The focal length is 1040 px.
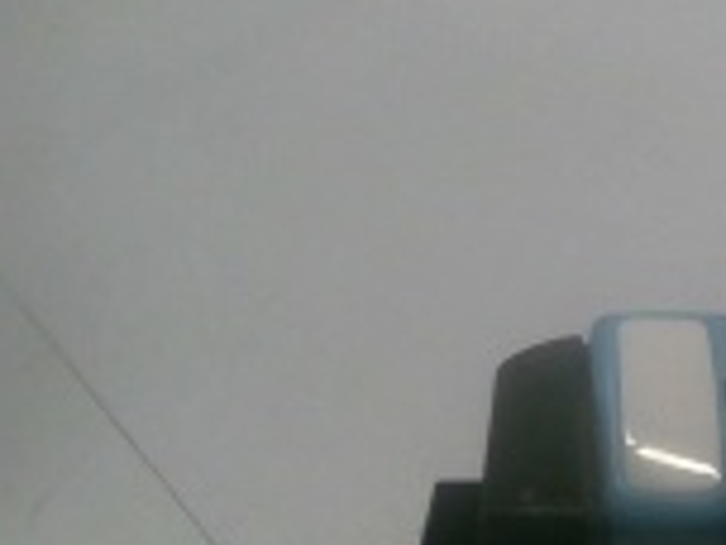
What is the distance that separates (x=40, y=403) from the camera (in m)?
0.232

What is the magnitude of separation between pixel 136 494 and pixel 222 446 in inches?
0.70

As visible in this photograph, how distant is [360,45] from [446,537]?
0.258m

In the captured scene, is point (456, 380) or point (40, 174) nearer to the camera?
point (456, 380)

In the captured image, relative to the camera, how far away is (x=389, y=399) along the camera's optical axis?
0.209 m

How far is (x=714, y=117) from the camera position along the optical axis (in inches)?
10.10

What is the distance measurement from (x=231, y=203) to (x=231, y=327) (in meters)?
0.047

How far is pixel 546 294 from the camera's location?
220 millimetres

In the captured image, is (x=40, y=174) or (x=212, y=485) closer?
(x=212, y=485)

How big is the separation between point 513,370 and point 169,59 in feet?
0.871

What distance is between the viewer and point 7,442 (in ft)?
0.741

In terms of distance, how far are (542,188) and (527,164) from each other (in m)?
0.012

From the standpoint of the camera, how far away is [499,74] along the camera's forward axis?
295 millimetres

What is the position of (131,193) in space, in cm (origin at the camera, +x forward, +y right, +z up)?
(28.7, -5.7, 1.9)

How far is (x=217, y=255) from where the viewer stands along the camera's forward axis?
258 mm

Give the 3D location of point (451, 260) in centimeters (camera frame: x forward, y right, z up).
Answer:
(23.6, 2.1, 0.3)

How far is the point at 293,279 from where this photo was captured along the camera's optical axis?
9.62 inches

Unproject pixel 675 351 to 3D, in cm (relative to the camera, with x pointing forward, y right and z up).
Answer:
(9.0, 2.8, -0.7)

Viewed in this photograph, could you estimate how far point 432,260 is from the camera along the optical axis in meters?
0.238
